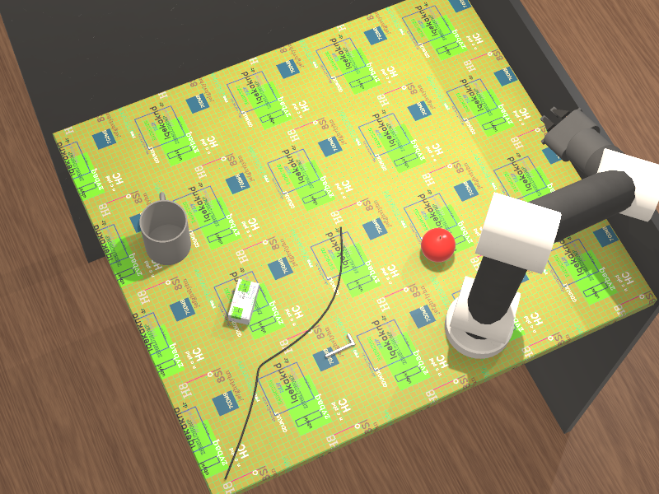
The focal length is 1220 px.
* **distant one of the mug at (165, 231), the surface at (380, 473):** surface at (380, 473)
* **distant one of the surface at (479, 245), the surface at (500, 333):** surface at (500, 333)
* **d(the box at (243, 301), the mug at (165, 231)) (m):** 0.23
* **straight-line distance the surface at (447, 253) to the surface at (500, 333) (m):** 0.22
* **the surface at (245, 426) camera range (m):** 2.29
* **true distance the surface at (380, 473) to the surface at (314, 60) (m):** 1.15
